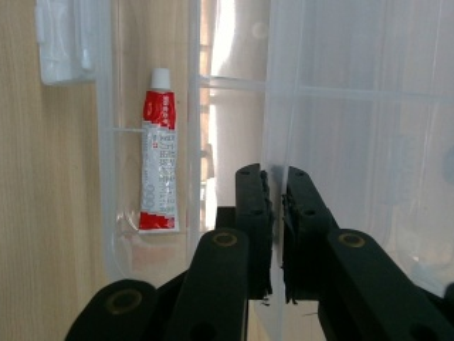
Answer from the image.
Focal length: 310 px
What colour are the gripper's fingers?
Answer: Black.
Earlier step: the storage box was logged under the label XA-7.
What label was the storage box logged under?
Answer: The storage box was logged under the label XA-7.
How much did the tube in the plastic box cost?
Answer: The photo doesn't show what the tube cost, so I can't tell.
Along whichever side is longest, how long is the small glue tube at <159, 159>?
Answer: 12 cm.
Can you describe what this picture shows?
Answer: A gripper's two fingers reach over a clear plastic box with compartments, one of which holds a small squeeze tube, on a wood-grain surface.
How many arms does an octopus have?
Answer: An octopus has eight arms.
